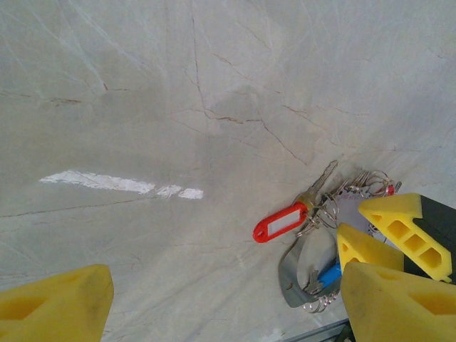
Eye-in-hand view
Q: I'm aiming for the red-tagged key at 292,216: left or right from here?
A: Right
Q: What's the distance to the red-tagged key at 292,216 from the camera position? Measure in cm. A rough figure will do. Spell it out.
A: Twenty-one centimetres
